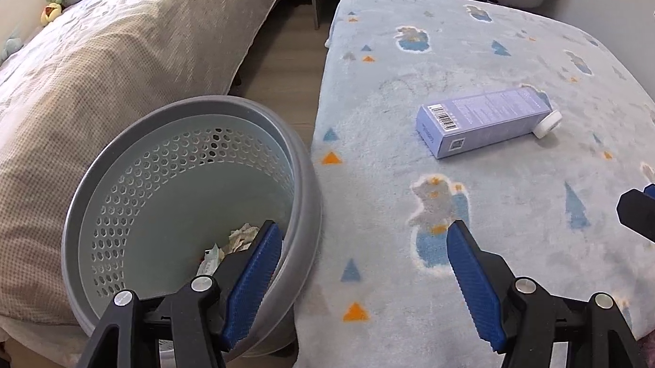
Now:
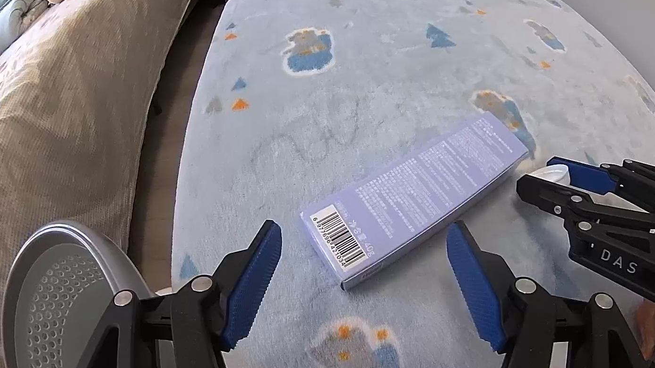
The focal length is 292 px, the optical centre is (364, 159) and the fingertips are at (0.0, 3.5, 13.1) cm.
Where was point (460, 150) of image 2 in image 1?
[509, 99]
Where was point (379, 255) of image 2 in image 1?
[465, 129]
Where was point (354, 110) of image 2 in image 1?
[444, 77]
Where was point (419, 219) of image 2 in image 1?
[486, 120]
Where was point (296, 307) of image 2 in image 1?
[406, 163]
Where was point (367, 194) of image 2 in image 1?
[459, 104]
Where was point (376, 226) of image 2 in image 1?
[463, 117]
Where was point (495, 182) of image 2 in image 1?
[528, 120]
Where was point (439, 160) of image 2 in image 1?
[497, 99]
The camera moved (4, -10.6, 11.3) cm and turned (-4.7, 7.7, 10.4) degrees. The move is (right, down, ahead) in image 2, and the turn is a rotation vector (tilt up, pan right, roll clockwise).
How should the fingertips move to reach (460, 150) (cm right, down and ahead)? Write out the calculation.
In image 1: (509, 99)
Lens distortion: too large to triangulate
Depth by eye ≈ 17.6 cm
Right of the camera ≈ 6.0 cm
Down from the camera ≈ -0.5 cm
From the fingertips = (right, down, depth) − fingertips = (6.0, -0.5, 17.6) − (0.0, 3.5, 13.1) = (6.0, -4.0, 4.5) cm
Would the fingertips close on that exact spot? no
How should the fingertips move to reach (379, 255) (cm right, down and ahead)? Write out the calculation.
In image 1: (465, 129)
Lens distortion: small
Corrected for the turn = (465, 129) rotated by (4.7, -7.7, -10.4) degrees = (415, 92)
Disparity in y = 92 − 255 = -163 px
Pixels from centre = 92 − 159 = -67 px
Depth = (focal length × move down − pixels from centre × move ahead) / disparity = (292 × (-10.6) − (-67) × 11.3) / (-163) = (-3095.2 − (-757.1)) / (-163) = -2338.1 / (-163) = 14.3 cm
Right of the camera ≈ 0.8 cm
Down from the camera ≈ 4.9 cm
From the fingertips = (right, down, depth) − fingertips = (0.8, 4.9, 14.3) − (0.0, 3.5, 13.1) = (0.8, 1.4, 1.2) cm
Would the fingertips close on that exact spot? maybe
